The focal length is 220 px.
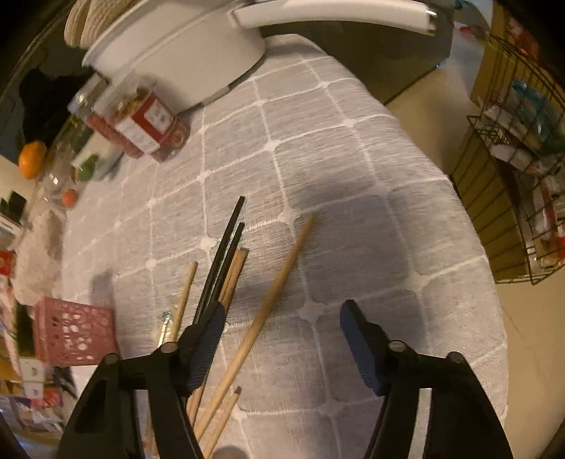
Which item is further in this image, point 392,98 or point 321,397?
point 392,98

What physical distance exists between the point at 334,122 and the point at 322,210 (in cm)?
8.6

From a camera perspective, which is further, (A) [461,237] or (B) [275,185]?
(B) [275,185]

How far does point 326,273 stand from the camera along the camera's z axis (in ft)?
0.458

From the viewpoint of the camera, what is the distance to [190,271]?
0.558 ft

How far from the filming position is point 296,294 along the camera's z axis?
142mm

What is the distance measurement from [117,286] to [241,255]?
6.70 inches

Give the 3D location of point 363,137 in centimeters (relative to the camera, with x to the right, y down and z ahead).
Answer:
(6.5, -9.1, 15.4)

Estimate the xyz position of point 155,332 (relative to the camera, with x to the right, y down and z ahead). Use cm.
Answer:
(-12.0, 7.8, 16.6)

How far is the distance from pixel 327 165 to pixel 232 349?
0.510 ft

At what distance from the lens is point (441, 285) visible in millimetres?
114

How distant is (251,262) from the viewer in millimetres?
156

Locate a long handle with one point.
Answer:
[335, 10]

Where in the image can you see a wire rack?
(512, 177)

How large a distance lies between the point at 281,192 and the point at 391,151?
0.095 metres

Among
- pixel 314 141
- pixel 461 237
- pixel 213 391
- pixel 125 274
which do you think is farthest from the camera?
pixel 125 274

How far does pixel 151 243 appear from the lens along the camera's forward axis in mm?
192

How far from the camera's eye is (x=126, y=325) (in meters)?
0.178

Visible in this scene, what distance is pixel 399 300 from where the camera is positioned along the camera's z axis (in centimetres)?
12.1

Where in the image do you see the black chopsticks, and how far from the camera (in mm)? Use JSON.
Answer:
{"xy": [221, 252], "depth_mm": 164}
